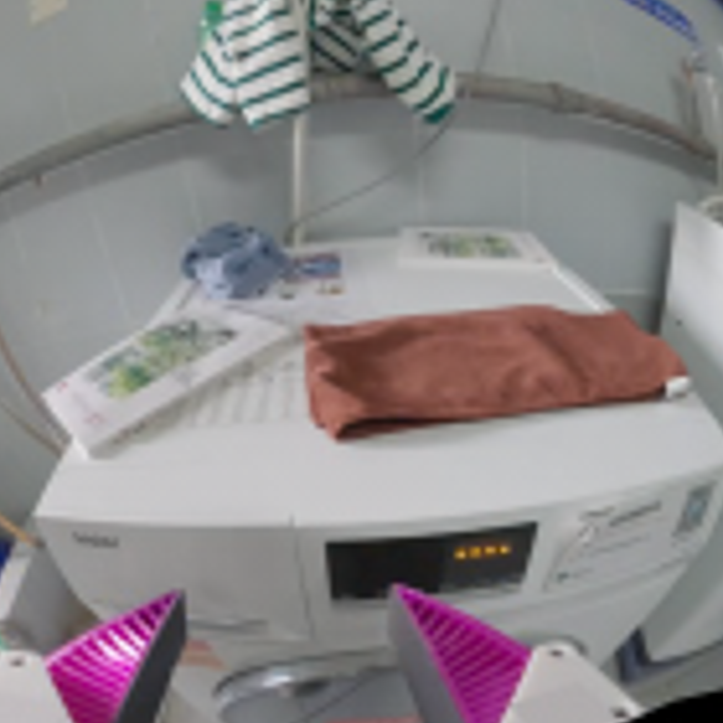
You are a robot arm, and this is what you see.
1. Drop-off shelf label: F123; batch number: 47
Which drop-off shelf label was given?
The drop-off shelf label is F123.
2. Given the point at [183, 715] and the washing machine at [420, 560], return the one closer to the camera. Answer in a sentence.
The washing machine at [420, 560] is nearer.
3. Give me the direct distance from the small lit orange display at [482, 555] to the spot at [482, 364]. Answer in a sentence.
It's about 16.3 cm.
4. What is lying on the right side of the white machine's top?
It is a folded piece of reddish-brown cloth.
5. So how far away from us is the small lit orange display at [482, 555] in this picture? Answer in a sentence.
It's about 27.3 cm away.
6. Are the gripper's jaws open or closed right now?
The gripper is open, with a wide gap between its jaws.
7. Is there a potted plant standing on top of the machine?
No, there is no potted plant on top of the machine.
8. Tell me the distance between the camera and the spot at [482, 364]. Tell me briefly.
Depth: 37.8 cm.
